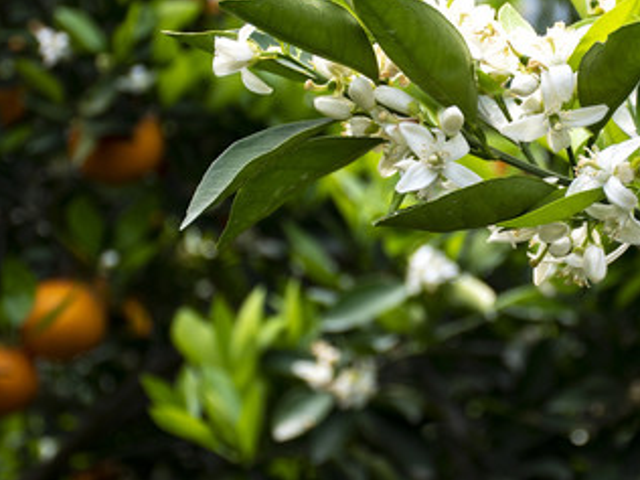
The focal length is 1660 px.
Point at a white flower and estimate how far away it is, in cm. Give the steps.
Position in the image: (553, 112)
Opposite edges: (515, 140), (576, 80)
Span in the image = sqrt((576 - 515)**2 + (140 - 80)**2) = 86 px
Real span ~ 3.6 cm
Distance from the camera = focal length * real span / span in the image = 1660 * 3.6 / 86 = 69.5 cm
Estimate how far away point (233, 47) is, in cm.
71.0
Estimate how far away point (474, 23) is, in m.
0.716
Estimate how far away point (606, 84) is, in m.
0.687
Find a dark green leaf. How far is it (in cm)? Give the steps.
Position in the image: (472, 205)
Opposite edges: (377, 223), (553, 187)
Span in the image = sqrt((553 - 377)**2 + (223 - 187)**2) = 180 px
Real span ~ 7.2 cm
Distance from the camera = focal length * real span / span in the image = 1660 * 7.2 / 180 = 66.4 cm
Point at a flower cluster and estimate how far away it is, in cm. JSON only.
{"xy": [523, 124], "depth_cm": 68.8}
